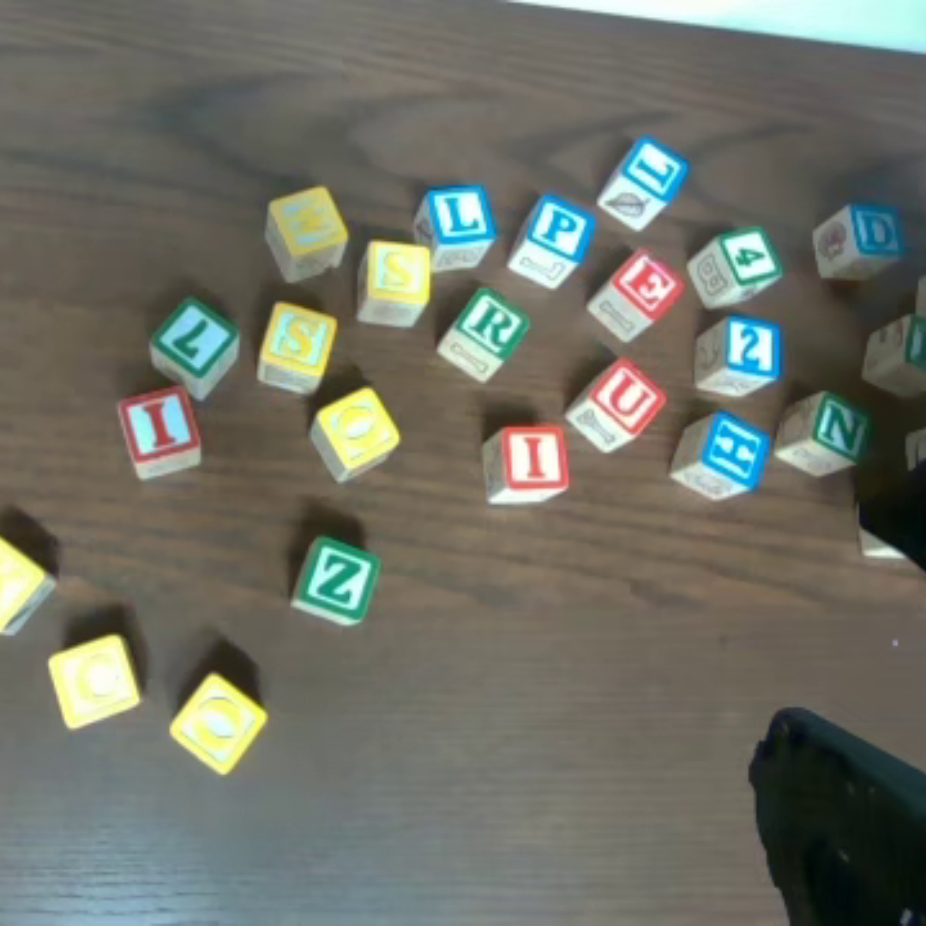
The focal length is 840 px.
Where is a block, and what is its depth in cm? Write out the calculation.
Position in the image: (219, 721)
Endpoints: (196, 754), (242, 692)
Size in the image = sqrt((242 - 196)^2 + (754 - 692)^2) = 77 px
Physical size: about 3.0 cm
Distance = focal length * physical size / size in the image = 840 * 3.0 / 77 = 32.7 cm
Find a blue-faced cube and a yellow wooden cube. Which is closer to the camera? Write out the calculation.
Blue-faced cube: pixel (453, 227), depth: about 41.0 cm
Yellow wooden cube: pixel (93, 677), depth: about 33.6 cm
Depths: 33.6 < 41.0
Closer: yellow wooden cube
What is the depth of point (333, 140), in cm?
44.7
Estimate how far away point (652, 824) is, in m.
0.388
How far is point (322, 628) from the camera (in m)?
0.384
